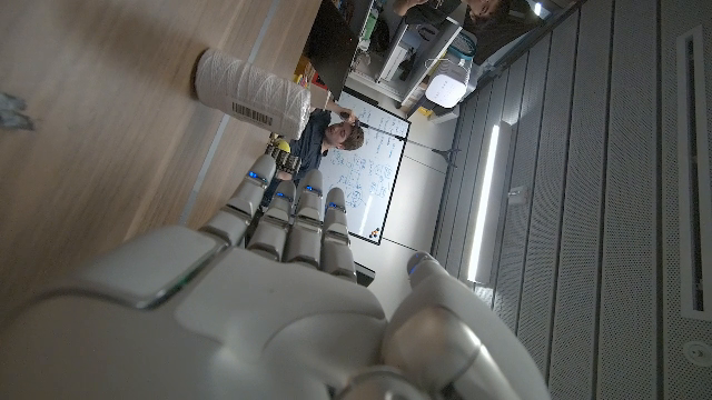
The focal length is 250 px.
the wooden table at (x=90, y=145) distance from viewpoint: 0.5 ft
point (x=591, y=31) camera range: 5.3 ft
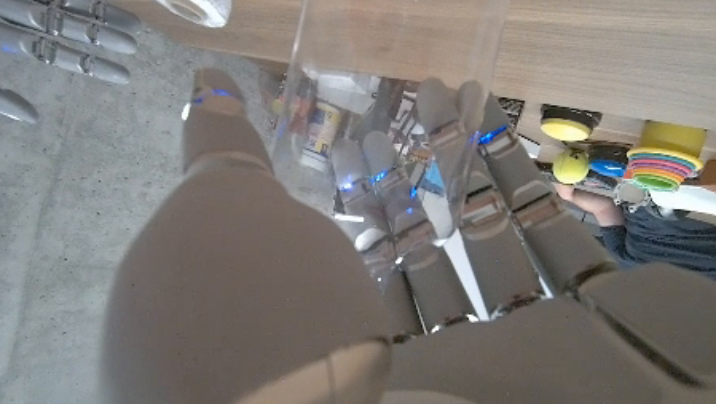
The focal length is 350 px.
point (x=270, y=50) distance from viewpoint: 2.1 ft
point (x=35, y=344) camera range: 2.4 ft
